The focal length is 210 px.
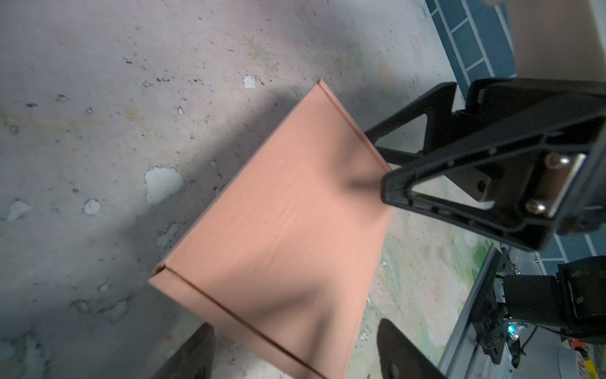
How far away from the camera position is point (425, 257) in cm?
25.9

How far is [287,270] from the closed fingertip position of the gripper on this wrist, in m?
0.024

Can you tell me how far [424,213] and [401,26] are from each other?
407 millimetres

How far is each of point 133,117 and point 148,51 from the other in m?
0.045

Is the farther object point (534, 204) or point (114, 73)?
point (114, 73)

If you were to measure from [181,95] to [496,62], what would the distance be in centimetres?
66.7

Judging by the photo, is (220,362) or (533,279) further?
(533,279)

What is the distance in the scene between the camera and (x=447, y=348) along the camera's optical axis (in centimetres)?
24.5

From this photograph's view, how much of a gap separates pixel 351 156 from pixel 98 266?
15.6cm

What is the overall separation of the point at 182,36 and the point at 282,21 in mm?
106

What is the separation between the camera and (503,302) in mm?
318

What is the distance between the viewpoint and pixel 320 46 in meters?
0.231

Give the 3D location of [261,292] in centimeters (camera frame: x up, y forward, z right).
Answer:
(-3.5, 9.4, -1.5)

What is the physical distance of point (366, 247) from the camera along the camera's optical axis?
0.141 meters

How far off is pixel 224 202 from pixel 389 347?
85 millimetres

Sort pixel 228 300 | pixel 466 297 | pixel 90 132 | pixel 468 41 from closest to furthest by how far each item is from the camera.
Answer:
pixel 228 300
pixel 90 132
pixel 466 297
pixel 468 41

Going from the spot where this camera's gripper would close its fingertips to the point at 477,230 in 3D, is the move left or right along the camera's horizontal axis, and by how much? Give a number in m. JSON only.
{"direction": "right", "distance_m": 0.098}

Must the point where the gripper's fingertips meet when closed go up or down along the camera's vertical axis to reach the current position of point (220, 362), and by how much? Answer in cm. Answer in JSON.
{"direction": "down", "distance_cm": 3.0}

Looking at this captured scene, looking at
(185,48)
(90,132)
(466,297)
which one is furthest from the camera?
(466,297)

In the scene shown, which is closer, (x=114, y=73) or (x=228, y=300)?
(x=228, y=300)

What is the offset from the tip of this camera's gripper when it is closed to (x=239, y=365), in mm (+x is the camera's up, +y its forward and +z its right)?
(-35, 29, -31)

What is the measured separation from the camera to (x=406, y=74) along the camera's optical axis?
13.35 inches

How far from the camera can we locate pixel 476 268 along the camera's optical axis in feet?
1.089

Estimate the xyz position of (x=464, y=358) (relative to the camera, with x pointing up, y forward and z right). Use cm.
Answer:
(-17.3, 26.0, 20.9)

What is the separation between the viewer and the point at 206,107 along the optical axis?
146 millimetres

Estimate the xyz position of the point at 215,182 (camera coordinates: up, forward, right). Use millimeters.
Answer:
(15, 139, -52)

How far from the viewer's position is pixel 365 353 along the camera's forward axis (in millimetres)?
175
